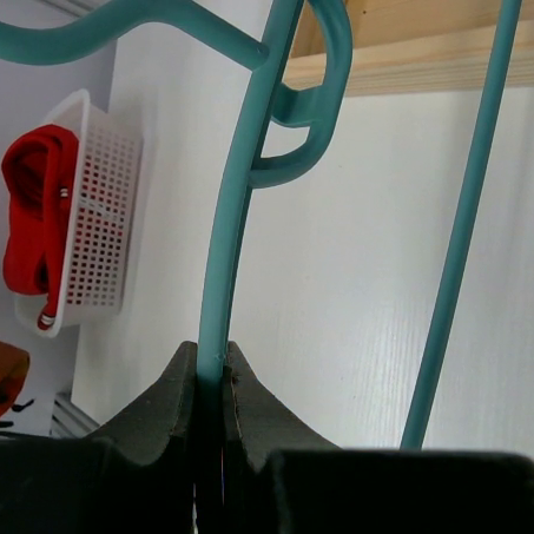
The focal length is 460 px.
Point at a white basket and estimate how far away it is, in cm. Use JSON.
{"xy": [109, 158], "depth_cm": 64.9}
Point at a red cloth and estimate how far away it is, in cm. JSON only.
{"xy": [40, 159], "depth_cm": 61.1}
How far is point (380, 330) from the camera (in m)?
0.347
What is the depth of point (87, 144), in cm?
61.6
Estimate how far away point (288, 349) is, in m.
0.420
